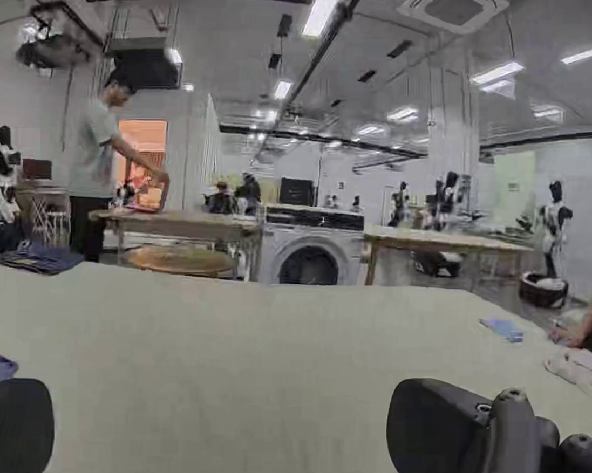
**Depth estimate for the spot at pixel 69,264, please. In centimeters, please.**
Roughly 87.2 cm from the viewpoint.

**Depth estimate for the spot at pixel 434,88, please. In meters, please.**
About 6.329 m.

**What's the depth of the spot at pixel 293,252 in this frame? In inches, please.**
About 67.1 in from the camera.

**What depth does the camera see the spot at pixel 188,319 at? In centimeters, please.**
Its depth is about 71.4 cm.

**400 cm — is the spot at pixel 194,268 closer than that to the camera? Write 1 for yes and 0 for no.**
1

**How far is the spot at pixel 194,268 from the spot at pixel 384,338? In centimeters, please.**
Somewhere around 127.0 cm.

